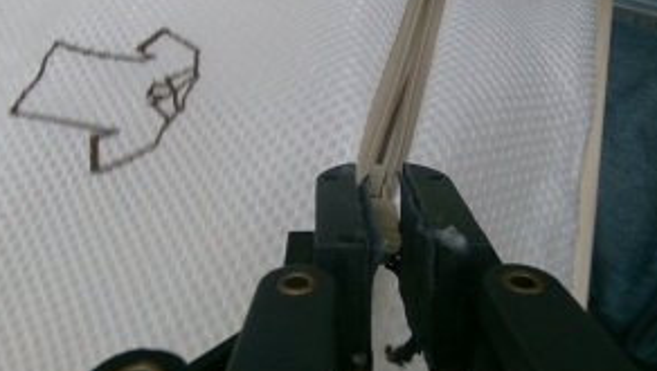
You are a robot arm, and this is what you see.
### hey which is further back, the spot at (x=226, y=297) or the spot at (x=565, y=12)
My answer is the spot at (x=565, y=12).

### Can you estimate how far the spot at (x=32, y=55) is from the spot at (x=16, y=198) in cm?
Roughly 6.3 cm.

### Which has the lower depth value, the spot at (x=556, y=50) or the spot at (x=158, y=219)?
The spot at (x=158, y=219), by the look of it.

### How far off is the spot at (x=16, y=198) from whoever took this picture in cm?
Looks like 16.4 cm.

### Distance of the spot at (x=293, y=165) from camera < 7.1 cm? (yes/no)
no

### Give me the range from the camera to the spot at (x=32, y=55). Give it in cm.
The depth is 19.1 cm.

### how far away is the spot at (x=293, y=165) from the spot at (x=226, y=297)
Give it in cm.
I get 5.0 cm.

